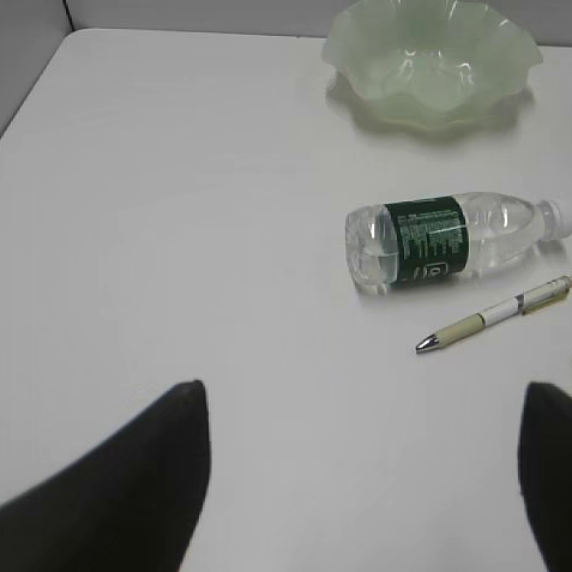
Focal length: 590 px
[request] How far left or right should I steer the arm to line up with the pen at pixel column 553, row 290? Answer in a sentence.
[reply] To line the gripper up with the pen at pixel column 553, row 290, it needs to move 14.9 cm to the right.
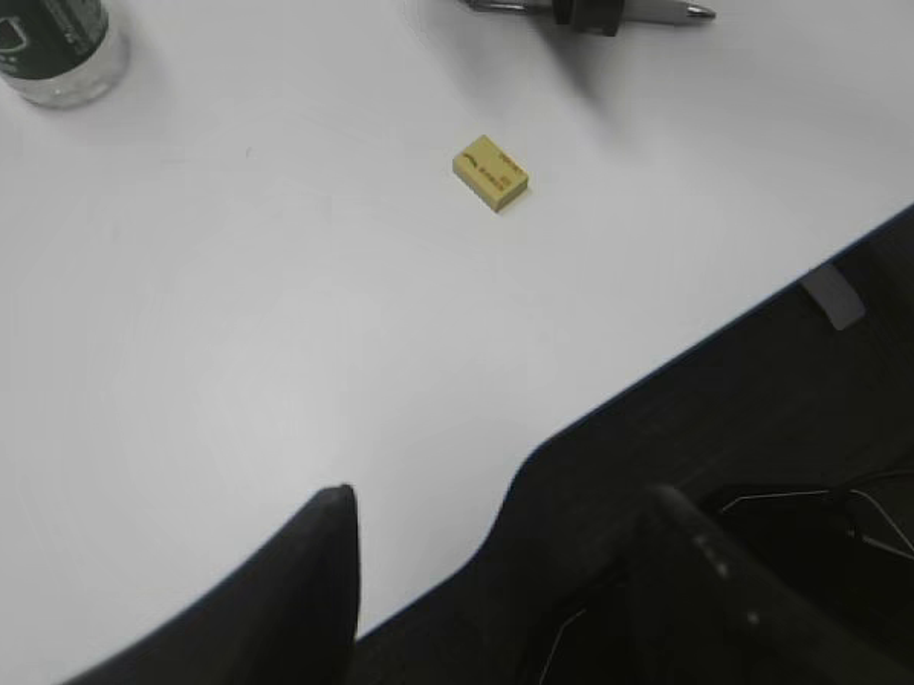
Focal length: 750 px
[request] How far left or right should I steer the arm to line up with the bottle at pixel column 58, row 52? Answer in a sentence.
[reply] To line the gripper up with the bottle at pixel column 58, row 52, it needs to move 18.9 cm to the left.
